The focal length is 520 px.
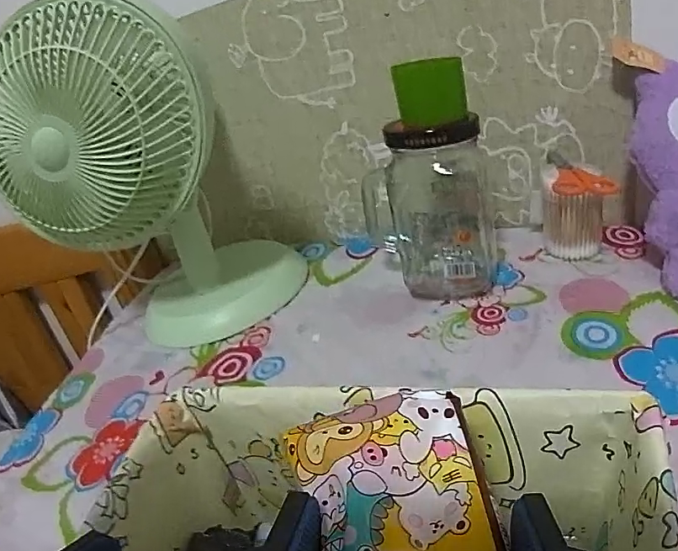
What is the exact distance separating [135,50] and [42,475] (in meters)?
0.315

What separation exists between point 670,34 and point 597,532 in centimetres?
43.9

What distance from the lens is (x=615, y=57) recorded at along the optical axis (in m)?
0.401

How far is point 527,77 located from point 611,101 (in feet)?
0.273

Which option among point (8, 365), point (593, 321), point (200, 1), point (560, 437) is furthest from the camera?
point (8, 365)

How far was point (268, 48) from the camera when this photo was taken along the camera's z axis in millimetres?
493

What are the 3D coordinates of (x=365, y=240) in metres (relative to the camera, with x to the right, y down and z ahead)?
(0.028, -0.038, 0.552)

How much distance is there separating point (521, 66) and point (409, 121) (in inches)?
6.29

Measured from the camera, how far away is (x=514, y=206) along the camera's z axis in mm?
499

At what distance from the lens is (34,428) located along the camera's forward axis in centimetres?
40.4

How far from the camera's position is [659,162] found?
0.351m

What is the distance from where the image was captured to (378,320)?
1.349ft

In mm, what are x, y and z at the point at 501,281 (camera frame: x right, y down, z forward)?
(134, 3, 417)

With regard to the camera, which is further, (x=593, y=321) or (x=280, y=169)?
(x=280, y=169)

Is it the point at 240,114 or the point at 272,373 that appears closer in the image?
the point at 272,373

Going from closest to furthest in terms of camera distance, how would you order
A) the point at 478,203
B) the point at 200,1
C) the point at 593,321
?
the point at 593,321, the point at 478,203, the point at 200,1

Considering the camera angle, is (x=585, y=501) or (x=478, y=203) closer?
(x=585, y=501)

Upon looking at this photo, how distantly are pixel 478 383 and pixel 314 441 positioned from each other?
0.702ft

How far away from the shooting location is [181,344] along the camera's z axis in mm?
451

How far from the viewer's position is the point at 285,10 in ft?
1.537

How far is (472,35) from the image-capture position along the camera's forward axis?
1.430ft

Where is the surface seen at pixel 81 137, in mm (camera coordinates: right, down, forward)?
(-179, -102, 321)
